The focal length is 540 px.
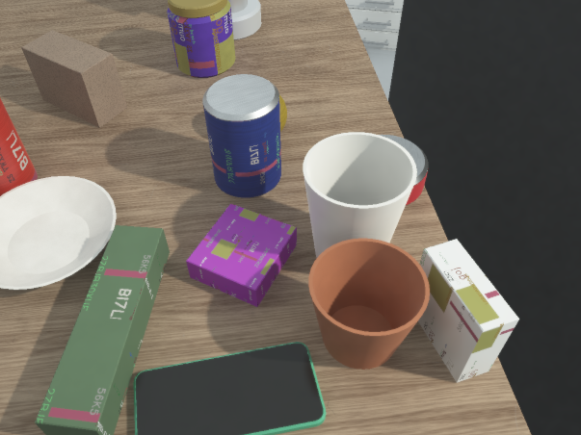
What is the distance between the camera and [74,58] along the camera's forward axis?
0.62 meters

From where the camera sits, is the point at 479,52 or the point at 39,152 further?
the point at 479,52

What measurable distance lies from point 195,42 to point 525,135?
528mm

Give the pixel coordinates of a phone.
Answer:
(225,399)

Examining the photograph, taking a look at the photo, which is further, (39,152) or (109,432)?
(39,152)

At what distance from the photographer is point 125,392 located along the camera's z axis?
0.42 metres

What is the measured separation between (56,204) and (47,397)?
240mm

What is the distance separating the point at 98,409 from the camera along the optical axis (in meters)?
0.38

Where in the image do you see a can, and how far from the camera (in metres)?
[244,135], 0.503 metres

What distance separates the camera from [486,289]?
0.40 m

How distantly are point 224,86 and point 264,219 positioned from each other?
0.14 meters

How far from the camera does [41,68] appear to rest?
2.114 ft

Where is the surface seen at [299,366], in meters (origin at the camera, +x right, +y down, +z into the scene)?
(0.007, 0.120, 0.433)

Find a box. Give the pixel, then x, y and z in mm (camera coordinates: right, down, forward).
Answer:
(105, 340), at (-147, 98, 415)

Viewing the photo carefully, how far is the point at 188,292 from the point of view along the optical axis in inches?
19.32

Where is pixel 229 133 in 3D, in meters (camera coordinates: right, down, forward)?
(-0.058, -0.079, 0.503)

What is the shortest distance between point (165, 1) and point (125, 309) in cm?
62.8

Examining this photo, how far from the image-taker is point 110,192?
0.58 metres

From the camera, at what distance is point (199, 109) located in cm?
67.9

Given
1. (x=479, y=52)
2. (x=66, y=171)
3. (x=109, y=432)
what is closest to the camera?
(x=109, y=432)
